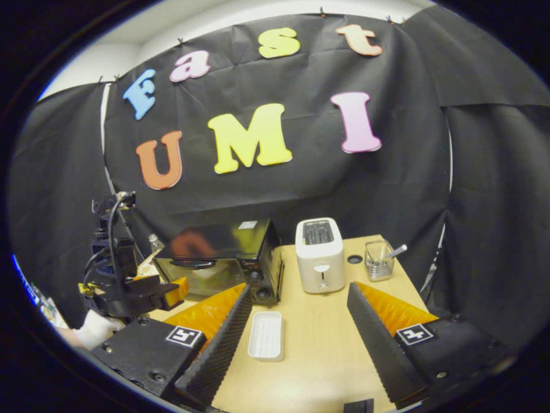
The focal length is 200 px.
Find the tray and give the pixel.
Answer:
(267,334)

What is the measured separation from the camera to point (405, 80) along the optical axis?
55.5 centimetres

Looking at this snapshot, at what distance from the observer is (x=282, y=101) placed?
72.2cm

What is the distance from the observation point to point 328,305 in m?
0.44

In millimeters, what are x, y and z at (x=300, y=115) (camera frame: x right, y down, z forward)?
(95, -423, 726)

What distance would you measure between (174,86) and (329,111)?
2.672 feet

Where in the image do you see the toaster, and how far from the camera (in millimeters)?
(319, 254), 444 millimeters

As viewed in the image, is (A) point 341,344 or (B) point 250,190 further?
(B) point 250,190

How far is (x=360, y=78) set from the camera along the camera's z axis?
61.2 cm

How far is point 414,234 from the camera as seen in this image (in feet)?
2.50

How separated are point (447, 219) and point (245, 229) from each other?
93.0 centimetres

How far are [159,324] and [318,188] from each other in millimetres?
777

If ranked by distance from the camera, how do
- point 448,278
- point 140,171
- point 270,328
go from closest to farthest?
point 270,328, point 448,278, point 140,171

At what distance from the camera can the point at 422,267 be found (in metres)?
0.81

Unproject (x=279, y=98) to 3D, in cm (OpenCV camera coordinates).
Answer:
(1.0, -52.0, 71.8)

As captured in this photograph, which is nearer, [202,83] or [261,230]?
[261,230]

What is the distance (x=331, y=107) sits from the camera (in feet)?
2.27

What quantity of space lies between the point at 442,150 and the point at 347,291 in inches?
31.55

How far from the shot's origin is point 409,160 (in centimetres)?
67.6
